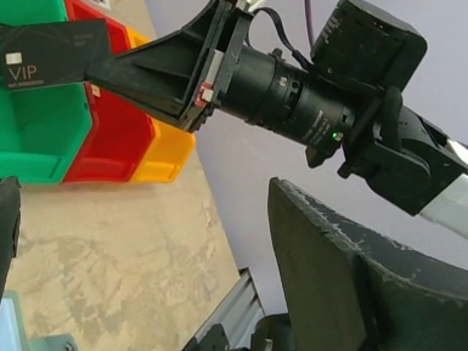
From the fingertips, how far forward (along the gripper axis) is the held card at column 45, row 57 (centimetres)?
19.1
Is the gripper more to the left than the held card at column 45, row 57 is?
No
